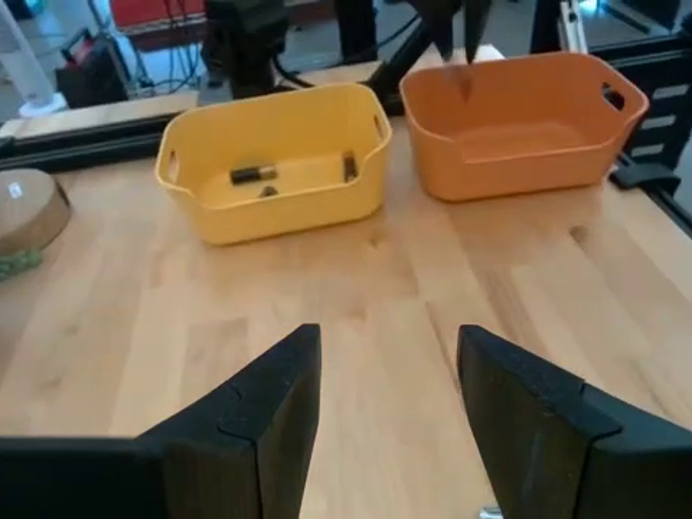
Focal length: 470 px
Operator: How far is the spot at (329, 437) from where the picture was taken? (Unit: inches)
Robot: 11.7 inches
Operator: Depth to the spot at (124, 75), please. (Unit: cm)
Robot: 237.3 centimetres
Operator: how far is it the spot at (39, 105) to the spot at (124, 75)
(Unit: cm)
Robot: 88.9 centimetres
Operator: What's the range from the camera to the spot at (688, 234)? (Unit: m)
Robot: 0.390 metres
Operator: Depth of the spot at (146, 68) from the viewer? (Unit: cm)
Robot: 243.9 centimetres
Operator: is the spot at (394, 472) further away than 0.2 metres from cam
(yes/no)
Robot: yes
